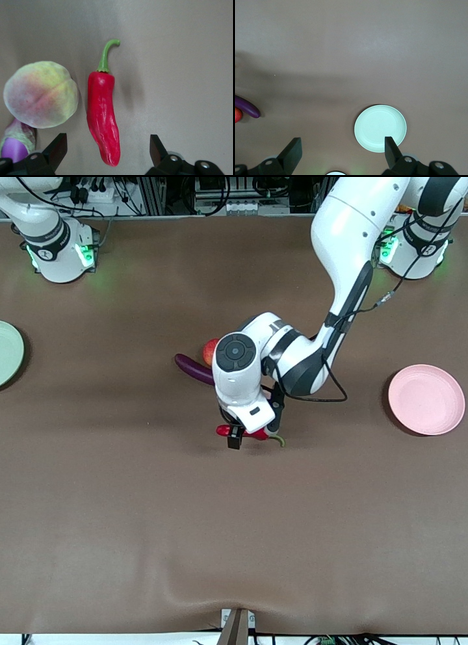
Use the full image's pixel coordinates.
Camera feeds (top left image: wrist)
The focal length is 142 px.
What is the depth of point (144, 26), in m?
0.191
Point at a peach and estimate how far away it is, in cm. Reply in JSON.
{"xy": [40, 94], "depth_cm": 13.3}
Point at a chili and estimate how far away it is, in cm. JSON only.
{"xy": [102, 117], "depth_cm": 16.2}
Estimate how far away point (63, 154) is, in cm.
14.2
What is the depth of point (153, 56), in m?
0.196
